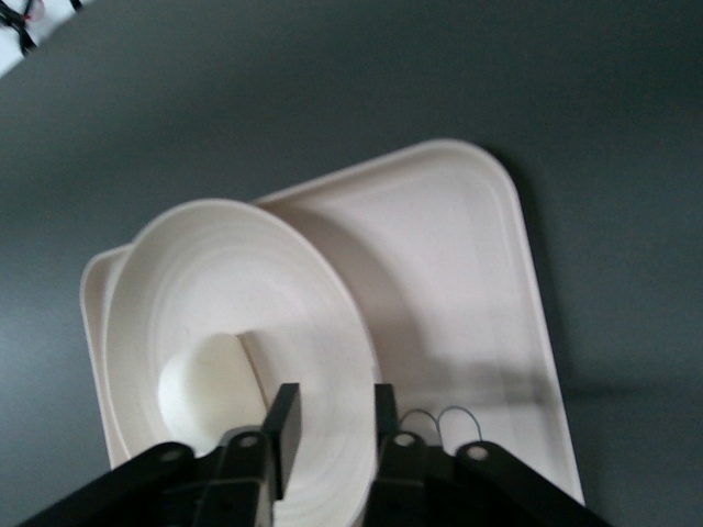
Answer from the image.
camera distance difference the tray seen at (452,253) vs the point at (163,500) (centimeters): 9.3
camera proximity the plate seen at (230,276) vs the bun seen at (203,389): bun
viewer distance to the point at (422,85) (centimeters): 20.2
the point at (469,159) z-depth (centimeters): 18.7
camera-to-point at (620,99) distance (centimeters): 16.8
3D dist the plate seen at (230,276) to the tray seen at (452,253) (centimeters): 13.3
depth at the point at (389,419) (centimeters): 13.3
